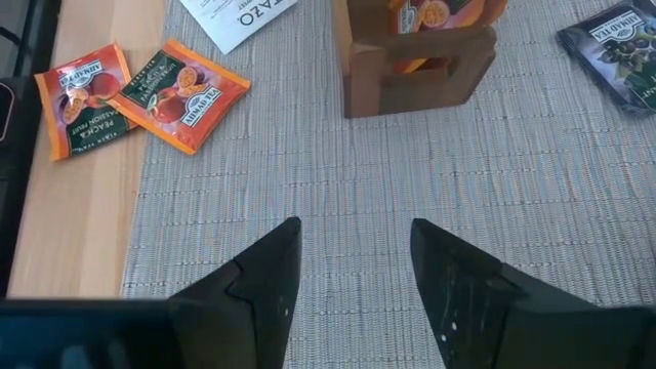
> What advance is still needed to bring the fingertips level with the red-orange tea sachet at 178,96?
~13.4 centimeters
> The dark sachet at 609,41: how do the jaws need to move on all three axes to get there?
17.1 centimeters right / 6.7 centimeters up / 13.5 centimeters forward
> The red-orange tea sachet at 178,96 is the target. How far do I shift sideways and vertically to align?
11.1 centimeters left / 3.2 centimeters up
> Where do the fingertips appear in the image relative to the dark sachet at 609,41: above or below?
below
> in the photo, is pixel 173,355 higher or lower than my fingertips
lower
